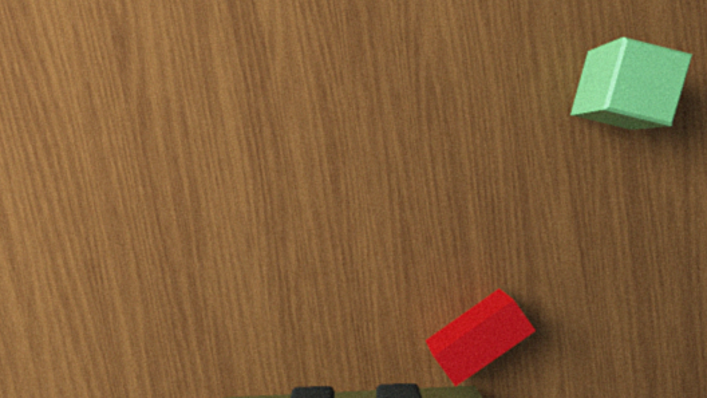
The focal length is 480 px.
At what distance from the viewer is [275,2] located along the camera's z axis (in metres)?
0.251

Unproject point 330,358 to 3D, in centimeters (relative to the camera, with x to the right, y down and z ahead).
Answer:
(-1.3, 8.9, 26.9)

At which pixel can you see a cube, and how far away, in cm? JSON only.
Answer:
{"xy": [631, 85], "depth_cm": 22.9}

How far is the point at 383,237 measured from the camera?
26.5 cm

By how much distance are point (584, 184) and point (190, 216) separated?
0.214 meters

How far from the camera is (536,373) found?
10.86 inches

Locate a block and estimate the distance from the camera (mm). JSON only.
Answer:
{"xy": [480, 337], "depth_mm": 250}

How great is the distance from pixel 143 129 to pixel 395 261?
0.152 meters

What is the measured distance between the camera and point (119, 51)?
24.9 centimetres

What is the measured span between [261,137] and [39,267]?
0.140 metres

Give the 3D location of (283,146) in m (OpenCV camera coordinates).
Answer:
(-0.038, -0.028, 0.258)

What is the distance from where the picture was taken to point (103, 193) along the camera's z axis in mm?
255

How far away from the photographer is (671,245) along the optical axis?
0.273 meters

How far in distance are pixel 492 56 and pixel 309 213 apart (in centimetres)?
12.7

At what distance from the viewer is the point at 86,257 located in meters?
0.258

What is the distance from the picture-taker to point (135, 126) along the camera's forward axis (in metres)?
0.253
